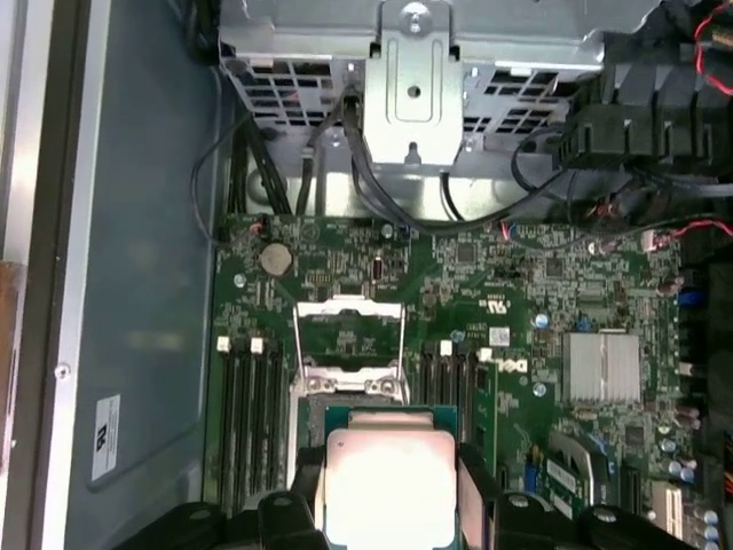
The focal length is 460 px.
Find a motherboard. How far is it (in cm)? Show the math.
Location: (545, 338)
Edges: (210, 359), (678, 384)
Apparent size = √((678 − 210)² + (384 − 359)²) = 469 px
Physical size ≈ 29.9 cm
Depth = focal length × physical size / apparent size = 460 × 29.9 / 469 = 29.3 cm
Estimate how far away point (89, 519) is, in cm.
16.8
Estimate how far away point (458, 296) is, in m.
0.294
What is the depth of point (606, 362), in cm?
28.0
